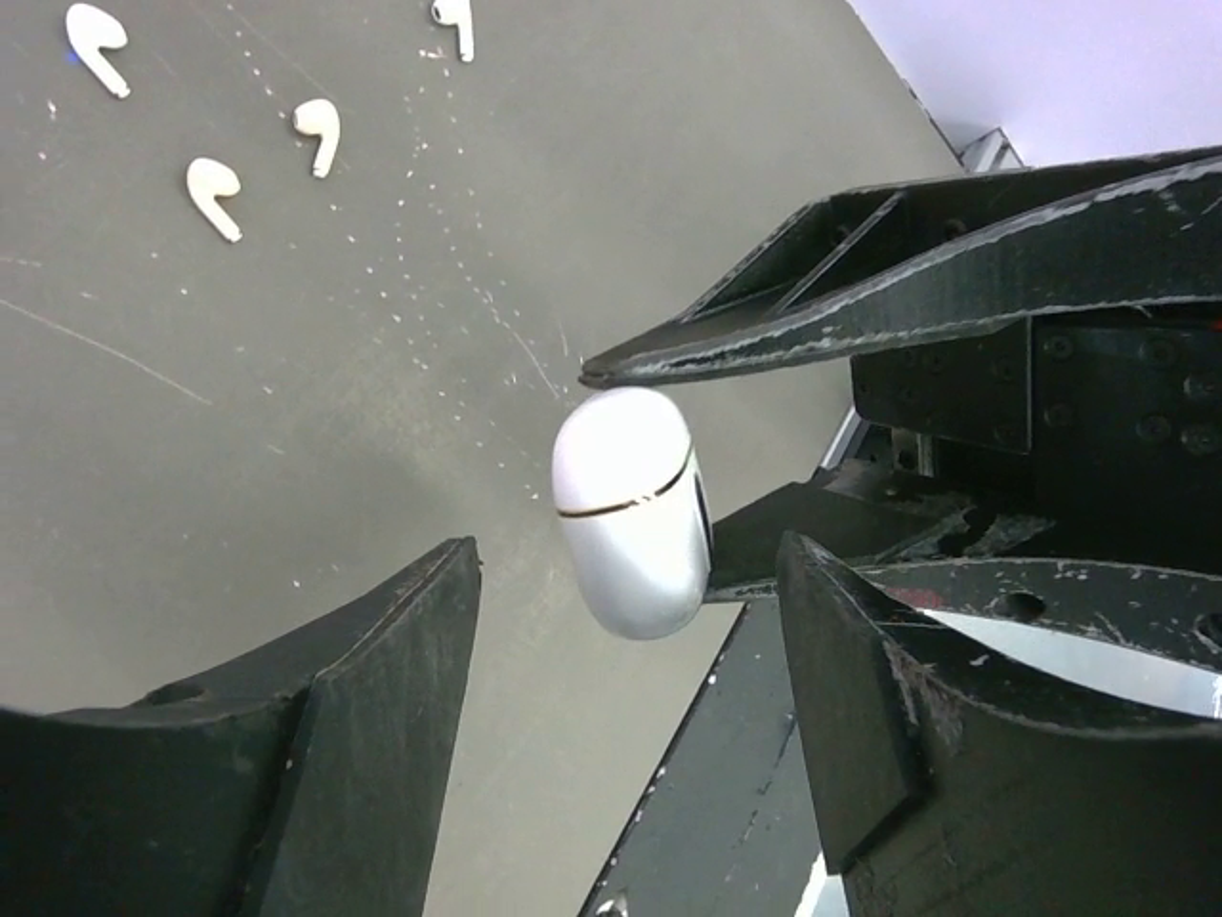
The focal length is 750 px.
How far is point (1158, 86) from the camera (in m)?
0.55
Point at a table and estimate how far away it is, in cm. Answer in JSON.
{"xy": [285, 421], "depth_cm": 30.1}
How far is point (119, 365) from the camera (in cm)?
27.3
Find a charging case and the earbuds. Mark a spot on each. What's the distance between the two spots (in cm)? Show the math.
Charging case: at (627, 503), depth ≈ 12.2 cm
Earbuds: at (210, 197), depth ≈ 29.4 cm
Difference in the image plane ≈ 19.8 cm
Depth difference = 29.4 − 12.2 = 17.2 cm
Distance = √(difference in the image plane² + depth difference²) = √(19.8² + 17.2²) = 26.2 cm
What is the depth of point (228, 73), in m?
0.31
